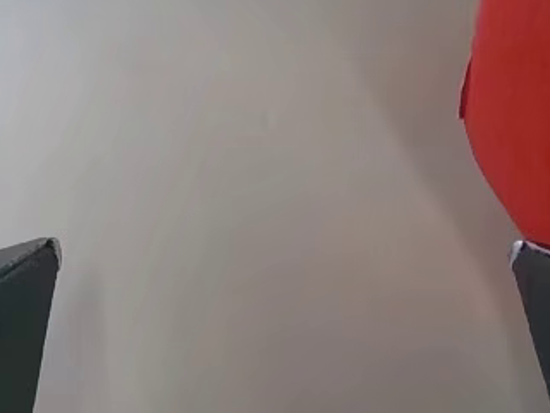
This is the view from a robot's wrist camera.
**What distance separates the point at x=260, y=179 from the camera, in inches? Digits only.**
5.5

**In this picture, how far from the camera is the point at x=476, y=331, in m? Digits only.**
0.115

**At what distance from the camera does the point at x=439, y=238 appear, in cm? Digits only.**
12.9

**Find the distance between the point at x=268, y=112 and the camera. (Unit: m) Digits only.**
0.153

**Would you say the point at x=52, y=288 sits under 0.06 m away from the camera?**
Nope.

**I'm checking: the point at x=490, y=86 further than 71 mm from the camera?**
Yep.

